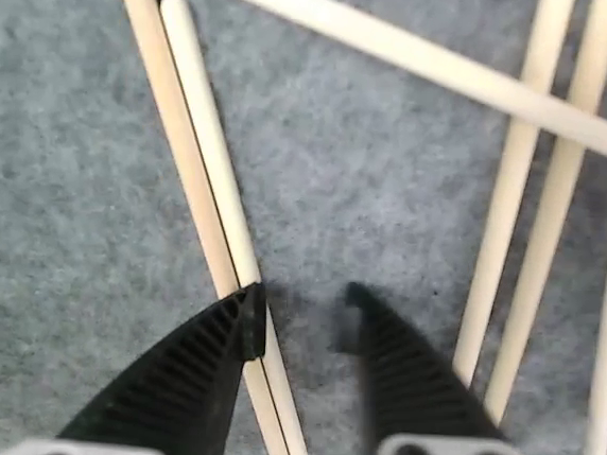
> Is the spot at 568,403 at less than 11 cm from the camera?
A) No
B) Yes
A) No
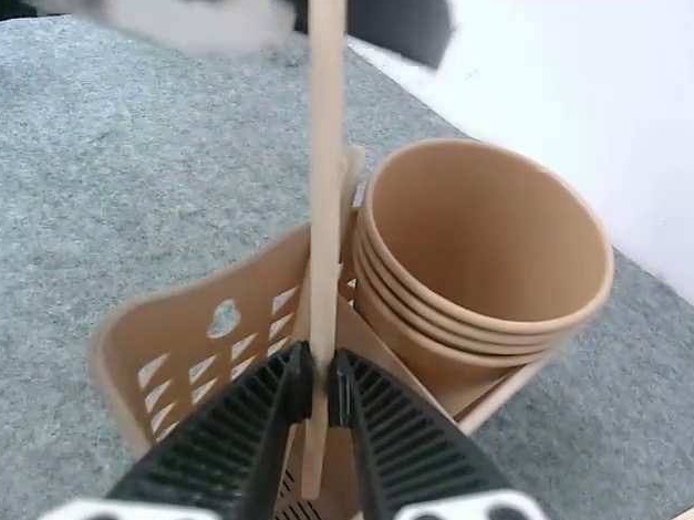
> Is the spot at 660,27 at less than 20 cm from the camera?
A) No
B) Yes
A) No
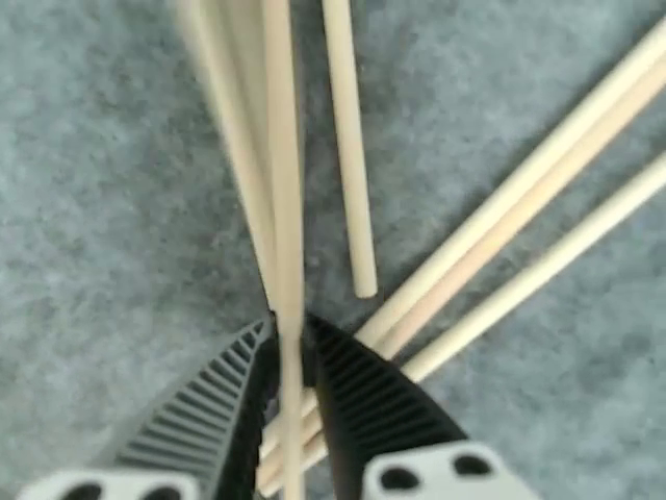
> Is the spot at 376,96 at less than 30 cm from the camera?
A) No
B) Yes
B) Yes
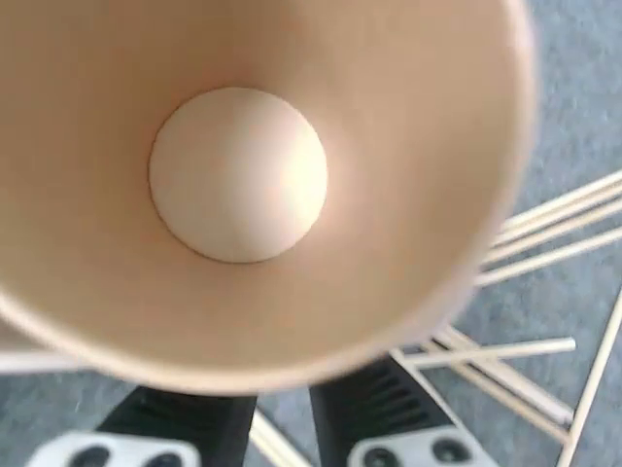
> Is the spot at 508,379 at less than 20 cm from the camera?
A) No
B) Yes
A) No
